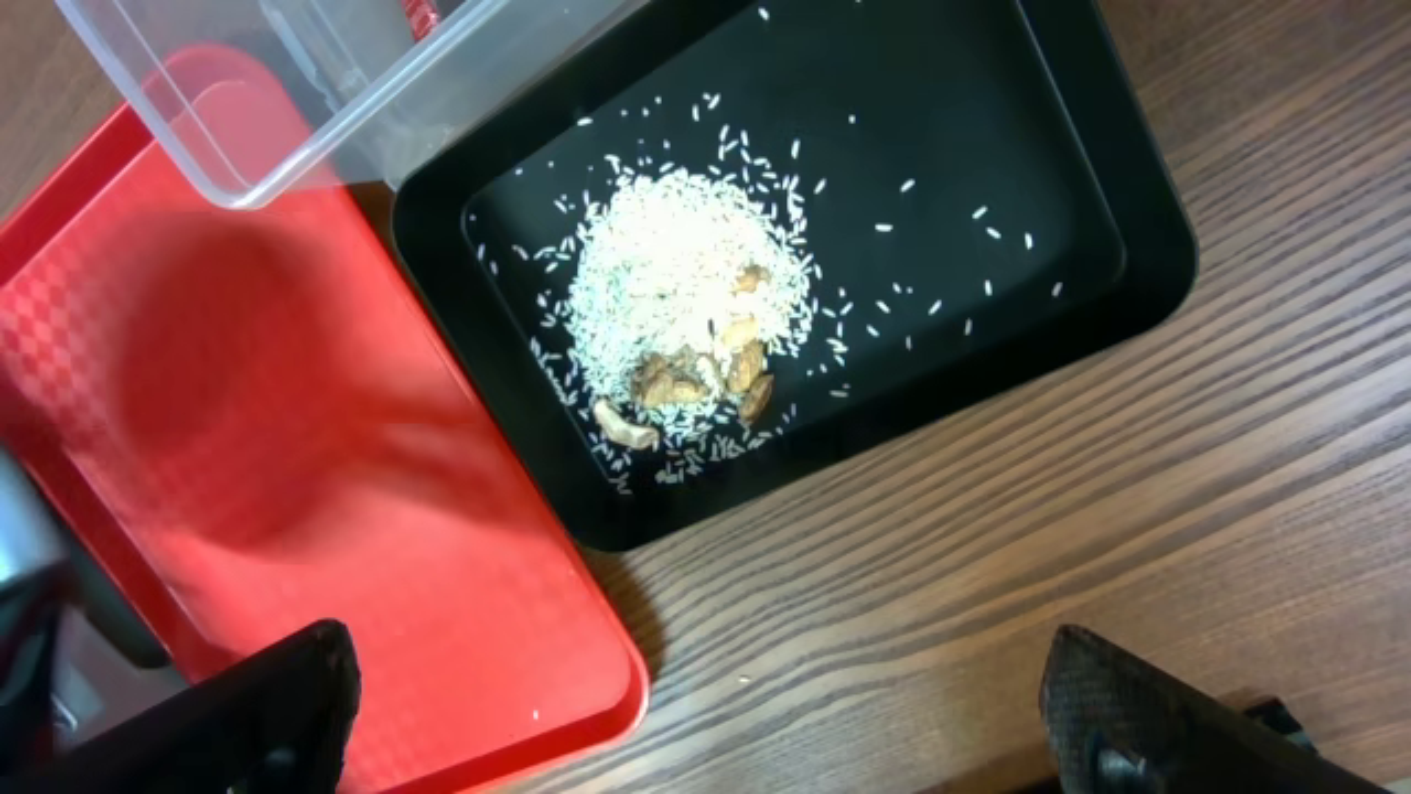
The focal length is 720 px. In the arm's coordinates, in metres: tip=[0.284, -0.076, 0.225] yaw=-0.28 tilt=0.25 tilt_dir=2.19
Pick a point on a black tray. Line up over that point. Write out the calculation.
Black tray: pixel (982, 87)
Going straight down, the gripper lands at: (807, 337)
Gap right in the image ≈ 0.062 m
Gap up in the image ≈ 0.100 m
Image right, in the arm's axes = (cos(yaw), sin(yaw)) = (cos(-0.28), sin(-0.28)) = (0.961, -0.276)
Image up, in the arm's axes = (-sin(yaw), cos(yaw)) = (0.276, 0.961)
Move = gap right × image right + gap up × image up = 0.062 × (0.961, -0.276) + 0.100 × (0.276, 0.961) = (0.087, 0.079) m
Goal = tip + move = (0.284, -0.076) + (0.087, 0.079) = (0.371, 0.003) m
Distance to move = √(0.087² + 0.079²) = 0.118 m
Lined up before the move (within 0.02 m)? 0.118 ≥ 0.02, so no
